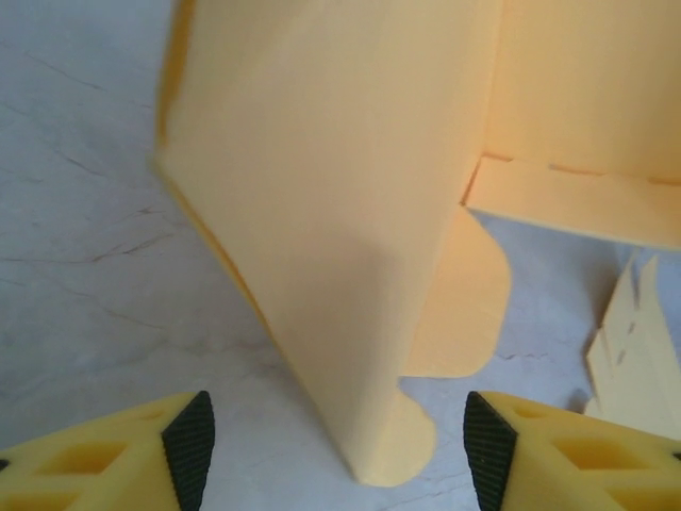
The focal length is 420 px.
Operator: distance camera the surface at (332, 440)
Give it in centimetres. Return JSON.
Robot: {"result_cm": 14.3}
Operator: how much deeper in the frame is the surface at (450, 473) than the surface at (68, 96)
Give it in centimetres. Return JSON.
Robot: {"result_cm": 7.1}
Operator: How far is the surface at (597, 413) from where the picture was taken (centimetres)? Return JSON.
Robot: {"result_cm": 28.5}
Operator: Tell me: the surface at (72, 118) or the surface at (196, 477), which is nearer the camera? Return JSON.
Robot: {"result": "surface at (196, 477)"}
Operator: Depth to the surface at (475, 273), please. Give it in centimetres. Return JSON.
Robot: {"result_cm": 20.7}
